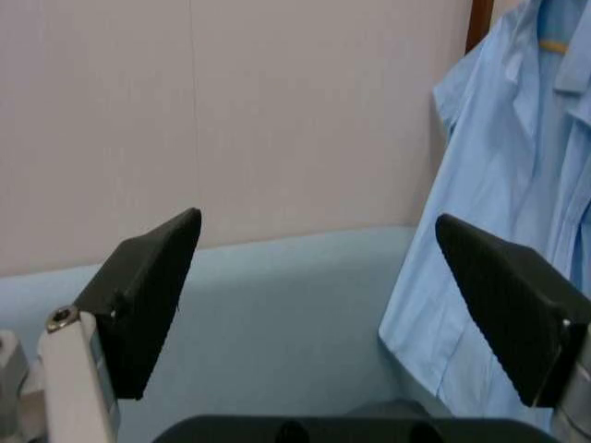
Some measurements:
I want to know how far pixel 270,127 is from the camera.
It's about 27.4 inches away.
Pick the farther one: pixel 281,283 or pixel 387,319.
Pixel 387,319 lies farther out.
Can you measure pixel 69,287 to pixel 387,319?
29.5 inches or so.
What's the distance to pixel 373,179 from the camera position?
32.4 inches or so.
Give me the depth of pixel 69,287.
Approximately 22.8 inches.
